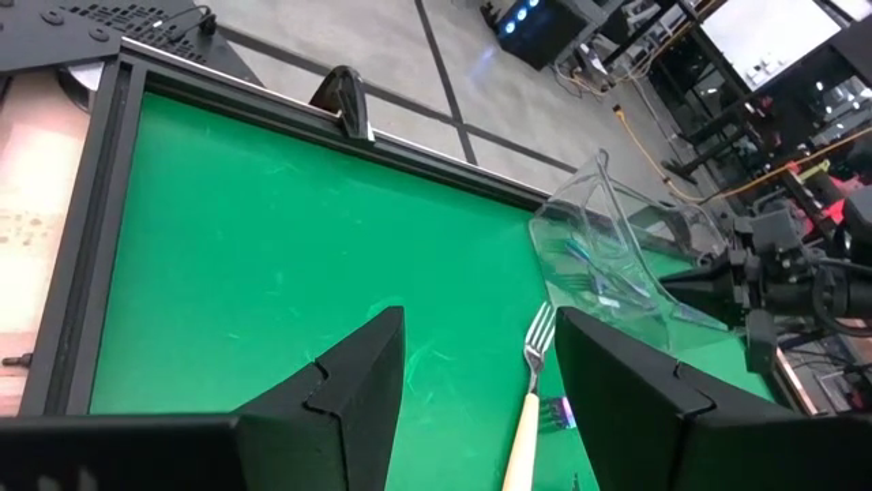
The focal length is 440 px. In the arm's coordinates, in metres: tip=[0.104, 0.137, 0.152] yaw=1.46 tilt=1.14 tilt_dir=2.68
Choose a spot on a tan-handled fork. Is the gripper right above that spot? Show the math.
Tan-handled fork: at (540, 333)
Spot straight below the gripper: (264, 455)
Gap right in the picture ≈ 0.213 m
Gap up in the picture ≈ 0.131 m
Picture right, in the arm's axes = (cos(yaw), sin(yaw)) = (cos(1.46), sin(1.46)) = (0.111, 0.994)
Picture up, in the arm's axes = (-sin(yaw), cos(yaw)) = (-0.994, 0.111)
Move = gap right × picture right + gap up × picture up = 0.213 × (0.111, 0.994) + 0.131 × (-0.994, 0.111) = (-0.107, 0.226) m
Goal = tip + move = (0.104, 0.137) + (-0.107, 0.226) = (-0.003, 0.363) m
Length of the move = √((-0.107)² + 0.226²) = 0.250 m
Lined up (within 0.02 m)? 0.250 ≥ 0.02, so no
